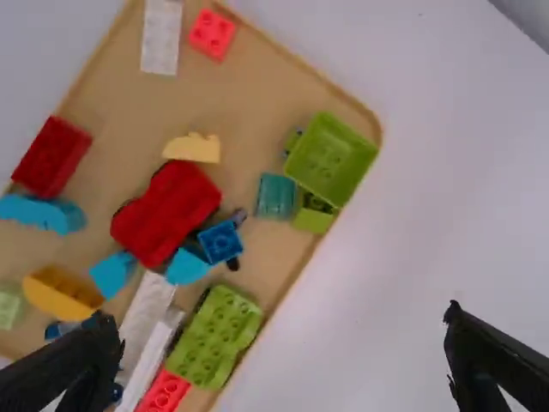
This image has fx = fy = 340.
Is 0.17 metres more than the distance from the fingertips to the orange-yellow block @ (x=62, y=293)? No
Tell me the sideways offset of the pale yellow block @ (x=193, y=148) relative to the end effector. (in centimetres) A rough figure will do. 8 centimetres to the left
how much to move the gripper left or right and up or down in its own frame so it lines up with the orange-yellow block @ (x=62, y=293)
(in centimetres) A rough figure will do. 19 centimetres to the left and 12 centimetres down
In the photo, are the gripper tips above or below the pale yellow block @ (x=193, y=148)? Below
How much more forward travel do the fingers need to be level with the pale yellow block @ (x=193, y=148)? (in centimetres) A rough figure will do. About 21 centimetres
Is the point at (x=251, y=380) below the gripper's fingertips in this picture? Yes
